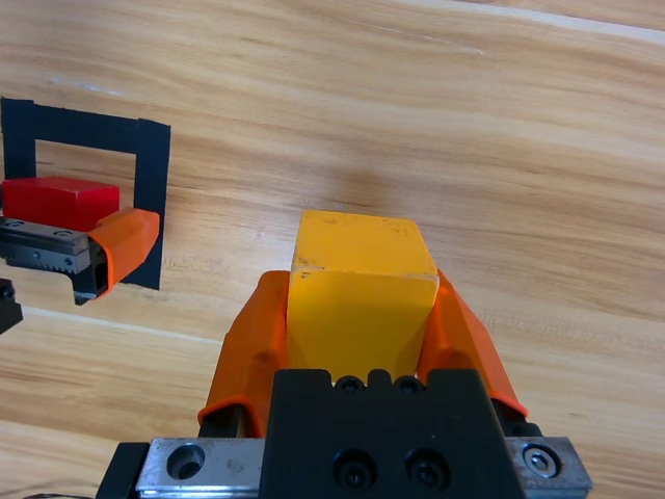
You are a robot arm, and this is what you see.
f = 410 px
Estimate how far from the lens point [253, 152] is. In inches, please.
About 9.3 in
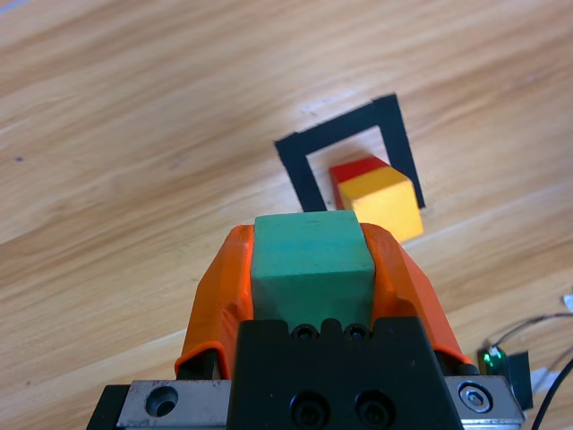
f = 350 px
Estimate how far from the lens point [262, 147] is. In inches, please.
About 11.0 in
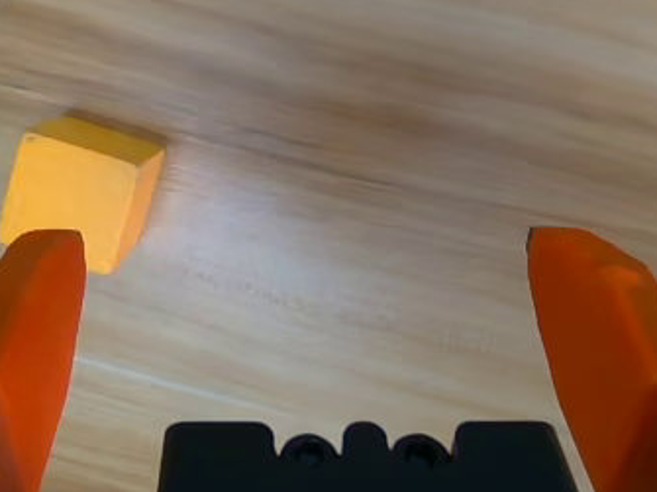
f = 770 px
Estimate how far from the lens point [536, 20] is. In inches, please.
About 10.3 in
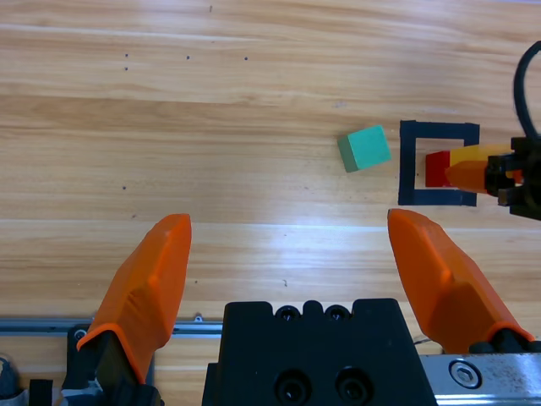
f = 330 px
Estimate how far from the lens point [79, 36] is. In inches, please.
About 14.7 in
